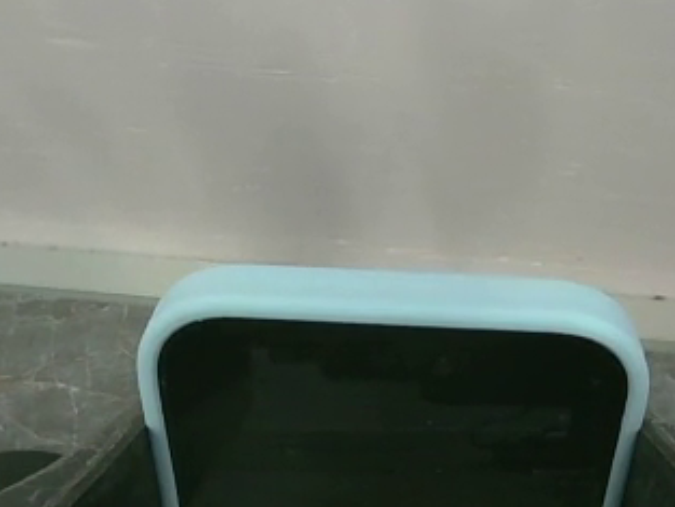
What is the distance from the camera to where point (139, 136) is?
0.337 meters

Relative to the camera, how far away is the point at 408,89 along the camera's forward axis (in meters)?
0.297

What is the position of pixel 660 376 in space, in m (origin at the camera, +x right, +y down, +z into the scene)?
(0.133, 0.051, 0.335)

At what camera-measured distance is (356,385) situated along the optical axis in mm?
124

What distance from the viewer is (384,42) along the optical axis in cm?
28.2

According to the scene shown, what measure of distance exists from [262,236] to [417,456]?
25.6 cm

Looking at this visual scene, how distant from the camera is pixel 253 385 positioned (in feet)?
0.412

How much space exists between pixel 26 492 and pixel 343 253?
27.9 cm

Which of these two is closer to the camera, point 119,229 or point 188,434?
point 188,434

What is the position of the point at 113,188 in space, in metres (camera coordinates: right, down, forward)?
(-0.094, -0.027, 0.366)

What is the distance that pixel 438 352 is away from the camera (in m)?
0.120

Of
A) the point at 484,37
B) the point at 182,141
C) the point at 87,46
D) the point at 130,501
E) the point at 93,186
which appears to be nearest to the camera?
the point at 130,501

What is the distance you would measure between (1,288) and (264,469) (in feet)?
0.915

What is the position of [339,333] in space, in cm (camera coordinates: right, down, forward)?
(0.0, 1.1, 12.0)

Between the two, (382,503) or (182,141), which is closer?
(382,503)

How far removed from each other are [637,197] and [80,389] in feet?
0.770

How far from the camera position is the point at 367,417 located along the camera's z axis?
0.416 ft

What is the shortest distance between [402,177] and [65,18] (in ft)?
0.433

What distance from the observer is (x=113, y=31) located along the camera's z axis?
0.971ft

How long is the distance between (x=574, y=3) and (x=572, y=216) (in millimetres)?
104

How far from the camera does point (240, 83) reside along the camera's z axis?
306 millimetres

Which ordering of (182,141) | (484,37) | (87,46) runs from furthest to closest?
(182,141) > (87,46) > (484,37)

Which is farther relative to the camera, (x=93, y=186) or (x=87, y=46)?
(x=93, y=186)
